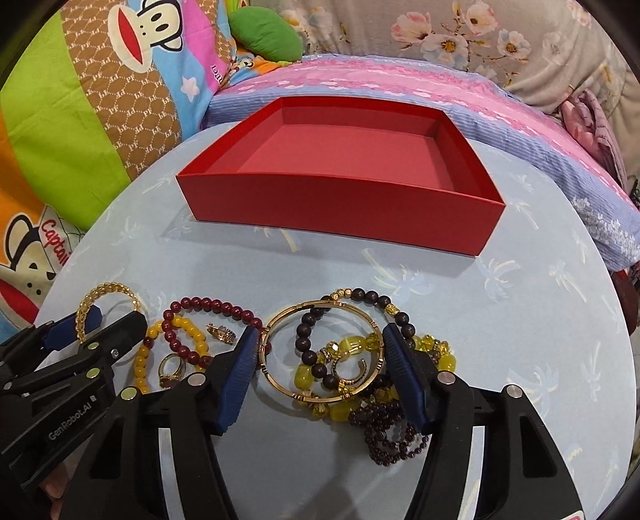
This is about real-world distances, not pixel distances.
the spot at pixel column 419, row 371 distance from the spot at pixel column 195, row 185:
18.8 cm
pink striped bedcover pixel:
column 380, row 77
